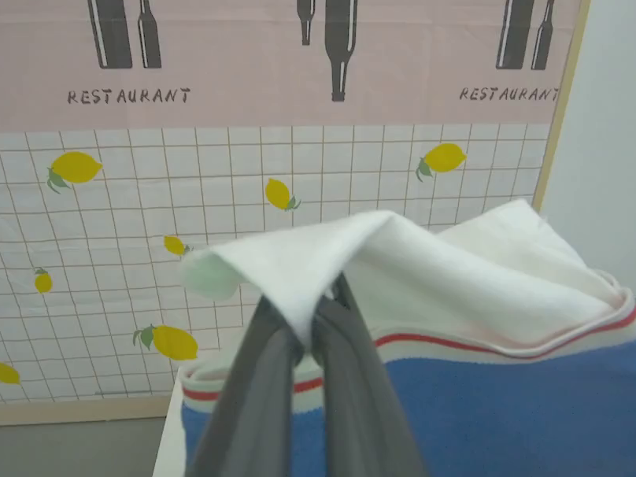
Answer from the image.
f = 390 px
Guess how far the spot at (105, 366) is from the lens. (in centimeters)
About 73.0 centimeters from the camera.
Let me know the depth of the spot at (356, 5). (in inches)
Approximately 21.1 inches.
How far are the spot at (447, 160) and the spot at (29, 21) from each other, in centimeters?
That's roughly 65.5 centimeters.
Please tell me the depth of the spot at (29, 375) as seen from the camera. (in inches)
Estimated at 28.0 inches.
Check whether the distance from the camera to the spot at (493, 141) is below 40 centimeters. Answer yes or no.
no
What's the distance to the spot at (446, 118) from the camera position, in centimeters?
The spot at (446, 118) sits about 63.1 centimeters away.
